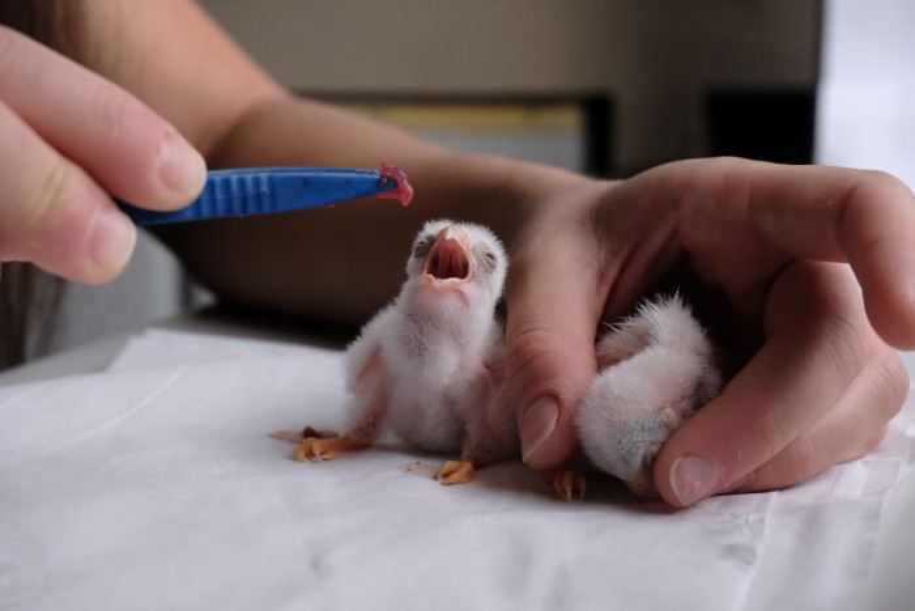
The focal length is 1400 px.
[request] Could you tell me the width of the blue plastic forceps in m?
[reply] 0.010 metres
[request] Estimate how far from the lens the blue plastic forceps is.
A: 0.670 metres
B: 0.321 metres
[reply] B
